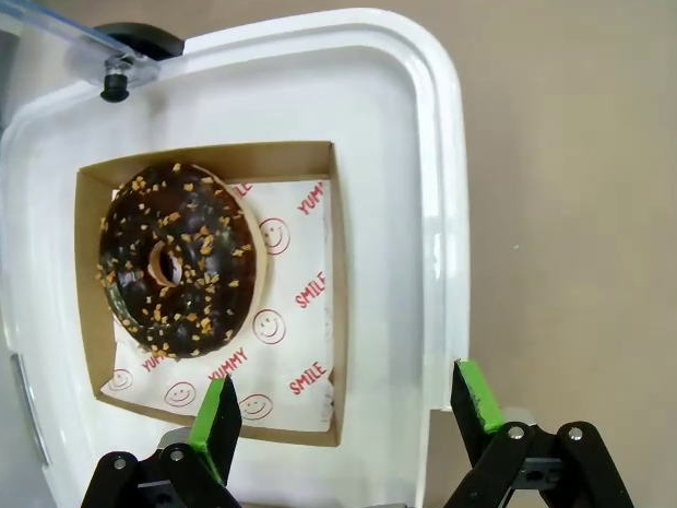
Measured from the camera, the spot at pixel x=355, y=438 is 7.5 in away.
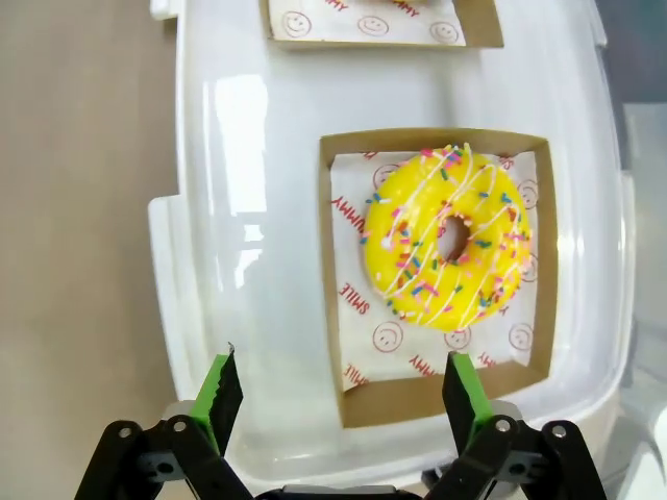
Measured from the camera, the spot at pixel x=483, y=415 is 4.1 in away.
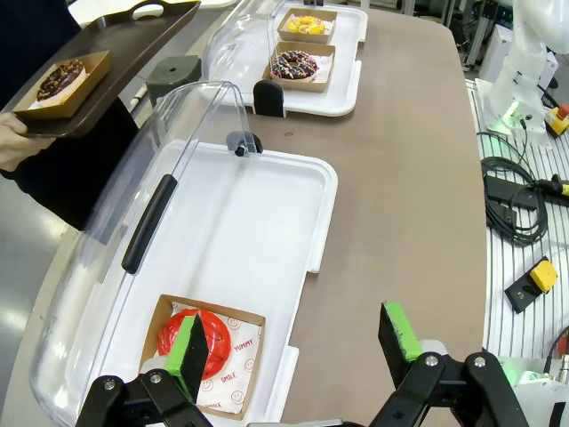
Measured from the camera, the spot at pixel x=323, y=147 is 21.1 in away.
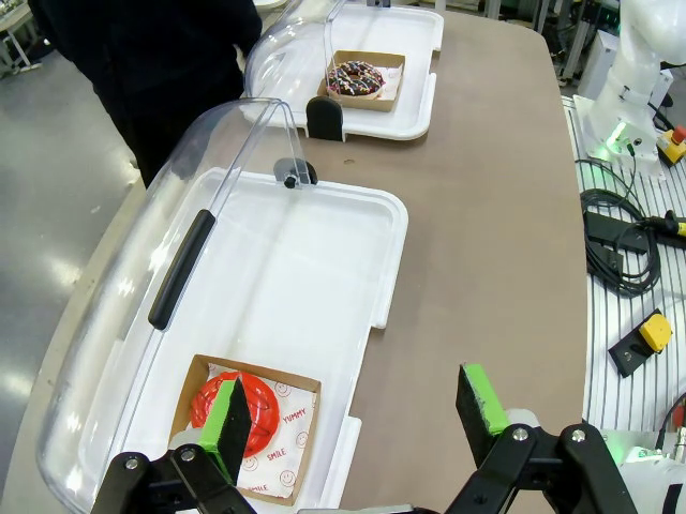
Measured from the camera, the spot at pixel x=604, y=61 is 57.6 in away.
